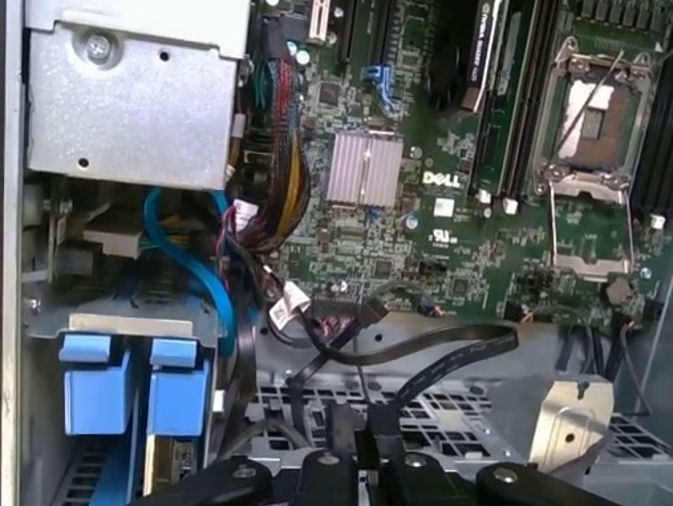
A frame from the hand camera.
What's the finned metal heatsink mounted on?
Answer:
the motherboard
How far would I have to move to get from the motherboard seen at x=418, y=201 to the spot at x=409, y=16 in a straight line? Answer in cm. Answer in JSON.
Answer:
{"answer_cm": 11.2}
Of the motherboard seen at x=418, y=201 and the spot at x=348, y=482, which is a longer way from the camera? Answer in JSON.
Answer:
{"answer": "motherboard seen at x=418, y=201"}
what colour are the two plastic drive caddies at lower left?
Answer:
blue
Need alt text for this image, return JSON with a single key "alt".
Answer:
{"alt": "Inside of an open Dell computer case with a motherboard, loose cables and drive caddies, with a black gripper at the bottom edge"}
